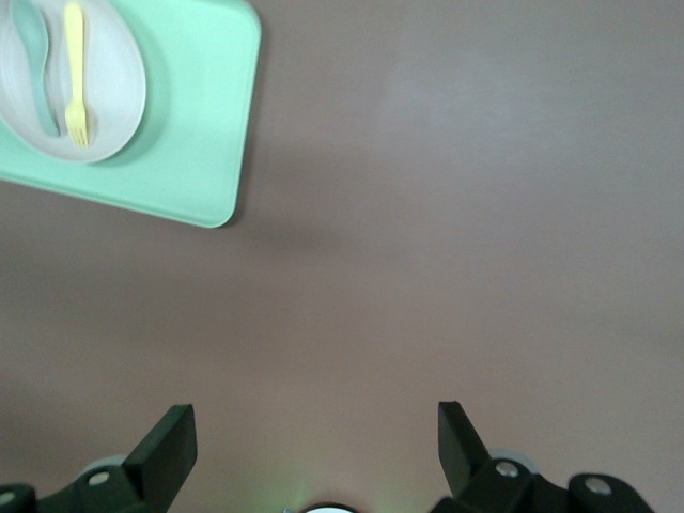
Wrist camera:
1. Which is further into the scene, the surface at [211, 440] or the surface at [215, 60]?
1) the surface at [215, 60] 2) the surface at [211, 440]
2) the surface at [211, 440]
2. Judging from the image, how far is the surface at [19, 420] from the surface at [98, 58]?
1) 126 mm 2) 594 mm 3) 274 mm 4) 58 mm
2) 594 mm
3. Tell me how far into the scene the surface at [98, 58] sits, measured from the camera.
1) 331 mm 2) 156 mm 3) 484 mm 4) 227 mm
3) 484 mm
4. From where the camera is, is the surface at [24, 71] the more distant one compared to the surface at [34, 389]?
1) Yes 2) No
2) No
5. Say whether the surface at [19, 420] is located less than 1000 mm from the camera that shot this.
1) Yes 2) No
1) Yes
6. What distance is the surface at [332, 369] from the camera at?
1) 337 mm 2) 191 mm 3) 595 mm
3) 595 mm
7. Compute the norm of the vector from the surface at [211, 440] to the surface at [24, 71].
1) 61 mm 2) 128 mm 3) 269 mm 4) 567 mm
4) 567 mm
